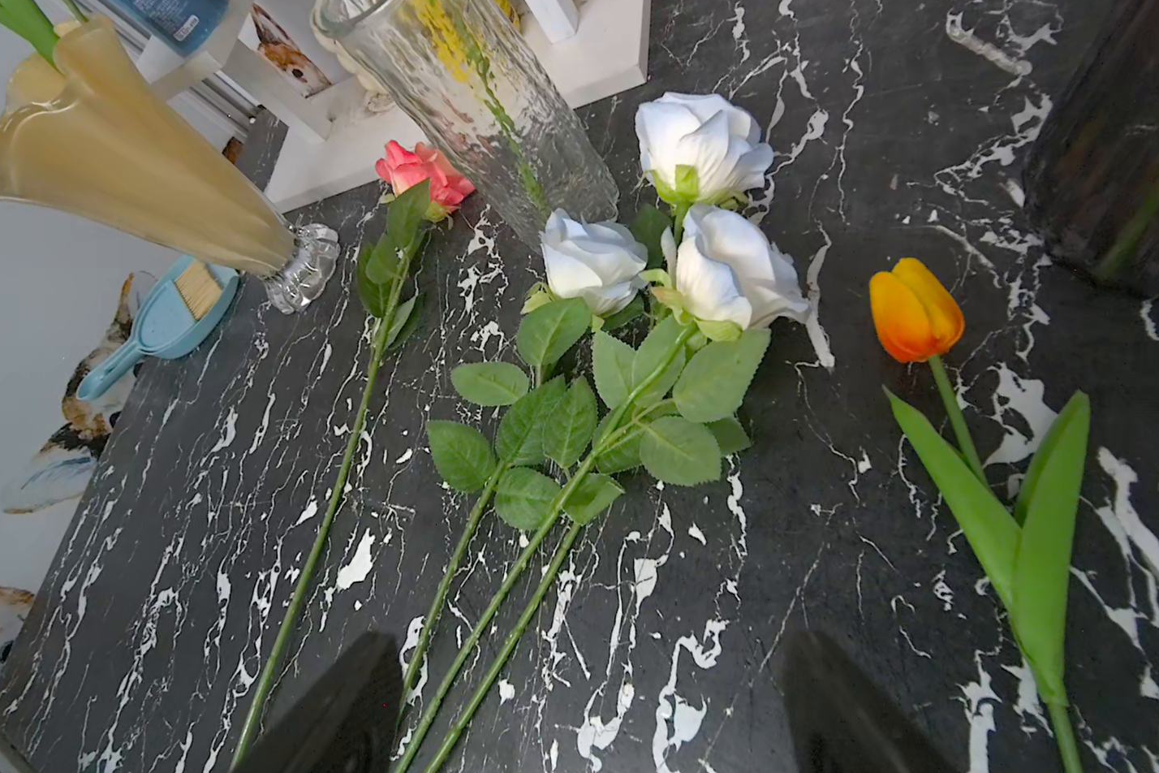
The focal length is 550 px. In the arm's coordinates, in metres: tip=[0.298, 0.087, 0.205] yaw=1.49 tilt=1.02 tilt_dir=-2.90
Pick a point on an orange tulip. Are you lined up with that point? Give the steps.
Orange tulip: at (916, 310)
Where the gripper would land if lowered vertically: (787, 656)
Gap right in the image ~ 0.081 m
Gap up in the image ~ 0.128 m
Image right, in the arm's axes = (cos(yaw), sin(yaw)) = (cos(1.49), sin(1.49)) = (0.081, 0.997)
Image up, in the arm's axes = (-sin(yaw), cos(yaw)) = (-0.997, 0.081)
Move = gap right * image right + gap up * image up = 0.081 * (0.081, 0.997) + 0.128 * (-0.997, 0.081) = (-0.121, 0.091) m
New position = tip + move = (0.298, 0.087) + (-0.121, 0.091) = (0.177, 0.178) m
Distance to move = sqrt((-0.121)**2 + 0.091**2) = 0.151 m
Lined up (within 0.02 m)? 0.151 >= 0.02, so no
